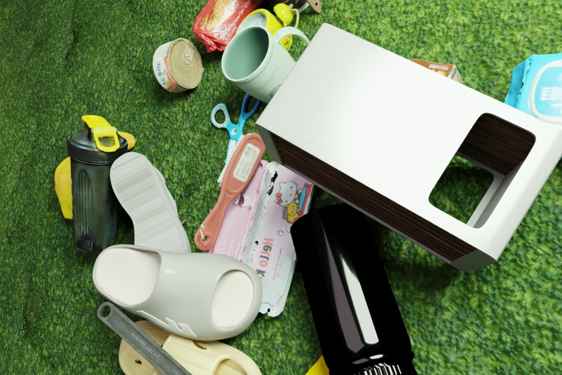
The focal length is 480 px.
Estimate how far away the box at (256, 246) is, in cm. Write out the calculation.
Opposite edges: (296, 173), (260, 312)
True size parallel to the image plane ~ 19.2 cm
Size in pixels = sqrt((296 - 260)**2 + (312 - 173)**2) = 144 px
Depth = focal length * true size / size in pixels = 480 * 19.2 / 144 = 64.0 cm
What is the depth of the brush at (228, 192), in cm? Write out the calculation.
Opposite edges: (259, 134), (198, 248)
True size parallel to the image plane ~ 17.5 cm
Size in pixels = sqrt((259 - 198)**2 + (248 - 134)**2) = 129 px
Depth = focal length * true size / size in pixels = 480 * 17.5 / 129 = 65.1 cm
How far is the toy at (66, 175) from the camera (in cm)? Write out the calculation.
Opposite edges: (132, 135), (63, 216)
True size parallel to the image plane ~ 20.0 cm
Size in pixels = sqrt((132 - 63)**2 + (216 - 135)**2) = 106 px
Depth = focal length * true size / size in pixels = 480 * 20.0 / 106 = 90.6 cm
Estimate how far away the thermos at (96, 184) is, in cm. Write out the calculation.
Opposite edges: (103, 117), (81, 250)
True size parallel to the image plane ~ 22.3 cm
Size in pixels = sqrt((103 - 81)**2 + (250 - 117)**2) = 135 px
Depth = focal length * true size / size in pixels = 480 * 22.3 / 135 = 79.3 cm
